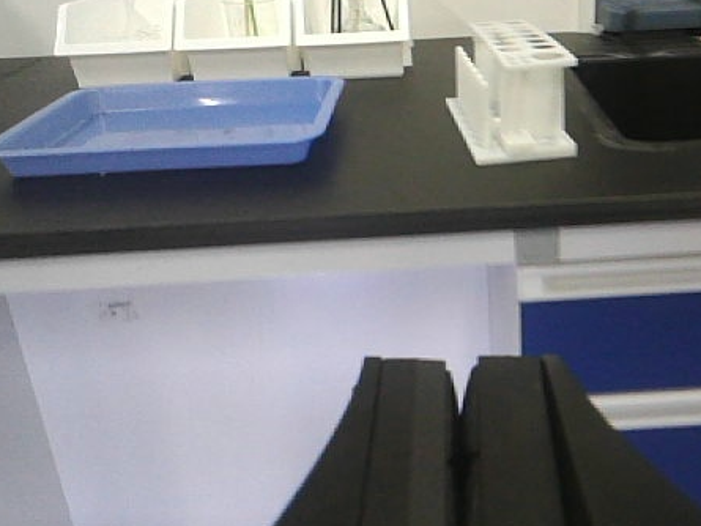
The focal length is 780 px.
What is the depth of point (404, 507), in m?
0.08
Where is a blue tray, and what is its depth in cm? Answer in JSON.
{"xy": [227, 122], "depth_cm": 93.3}
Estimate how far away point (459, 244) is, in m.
0.68
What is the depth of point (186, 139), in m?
0.87
